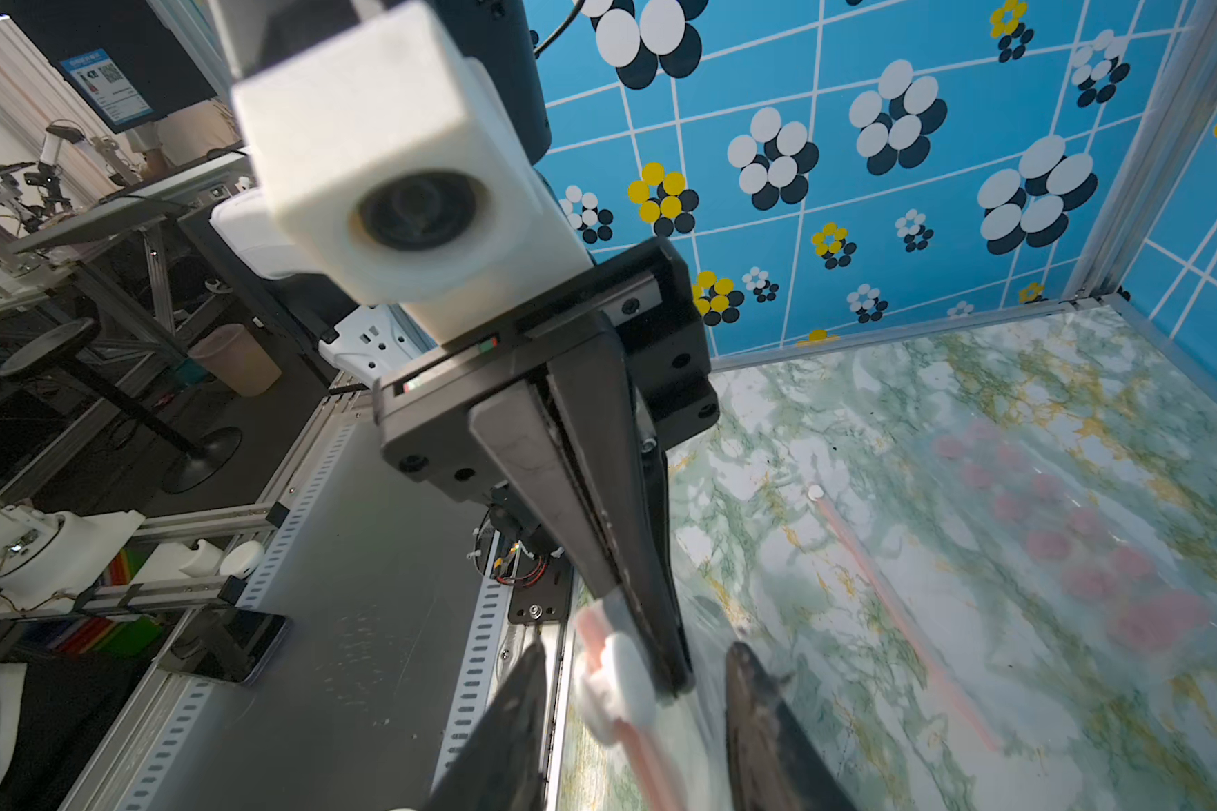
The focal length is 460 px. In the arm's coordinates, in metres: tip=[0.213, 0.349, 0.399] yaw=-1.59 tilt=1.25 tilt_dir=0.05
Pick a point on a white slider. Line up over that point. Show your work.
White slider: at (614, 689)
Going straight down, the gripper lands at: (626, 669)
Offset right in the picture ≈ -0.002 m
Offset up in the picture ≈ -0.005 m
Picture right, in the arm's axes = (cos(yaw), sin(yaw)) = (cos(-1.59), sin(-1.59)) = (-0.019, -1.000)
Picture up, in the arm's axes = (-sin(yaw), cos(yaw)) = (1.000, -0.019)
Move = offset right · picture right + offset up · picture up = -0.002 · (-0.019, -1.000) + (-0.005) · (1.000, -0.019) = (-0.005, 0.002) m
New position = tip + move = (0.213, 0.349) + (-0.005, 0.002) = (0.208, 0.351) m
Distance to move = √((-0.005)² + 0.002²) = 0.005 m
Lined up to begin with (within 0.02 m)? 0.005 < 0.02, so yes
